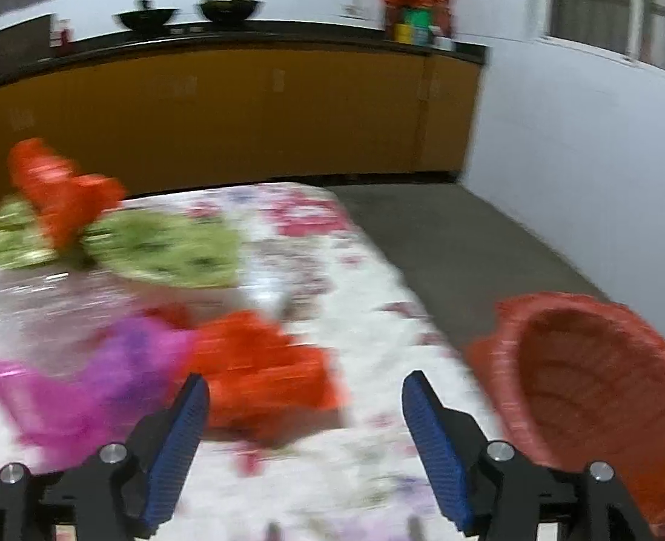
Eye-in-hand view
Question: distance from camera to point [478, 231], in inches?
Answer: 64.6 inches

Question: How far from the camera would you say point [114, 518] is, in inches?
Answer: 1.9 inches

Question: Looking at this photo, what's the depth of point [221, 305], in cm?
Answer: 22.4 centimeters

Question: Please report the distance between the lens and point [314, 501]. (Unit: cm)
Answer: 17.2 centimeters

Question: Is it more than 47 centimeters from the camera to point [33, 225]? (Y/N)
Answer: N

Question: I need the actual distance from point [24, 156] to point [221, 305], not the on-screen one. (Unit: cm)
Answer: 18.5 centimeters

